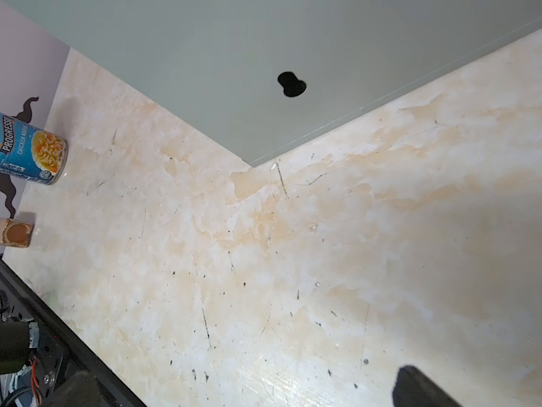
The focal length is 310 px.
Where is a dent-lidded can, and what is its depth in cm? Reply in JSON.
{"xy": [12, 147], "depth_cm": 46.6}
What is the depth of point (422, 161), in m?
0.201
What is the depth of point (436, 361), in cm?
17.4
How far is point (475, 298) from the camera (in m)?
0.170
